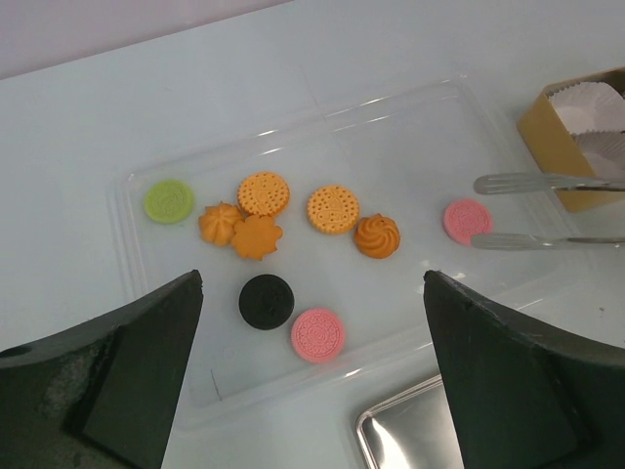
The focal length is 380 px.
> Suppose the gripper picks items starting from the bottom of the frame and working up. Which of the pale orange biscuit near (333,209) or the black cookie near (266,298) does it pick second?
the pale orange biscuit
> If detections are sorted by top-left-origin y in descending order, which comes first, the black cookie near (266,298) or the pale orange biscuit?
the black cookie
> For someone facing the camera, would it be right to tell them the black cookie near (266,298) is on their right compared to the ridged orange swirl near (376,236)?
yes
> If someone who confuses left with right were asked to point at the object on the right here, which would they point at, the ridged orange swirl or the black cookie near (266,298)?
the black cookie
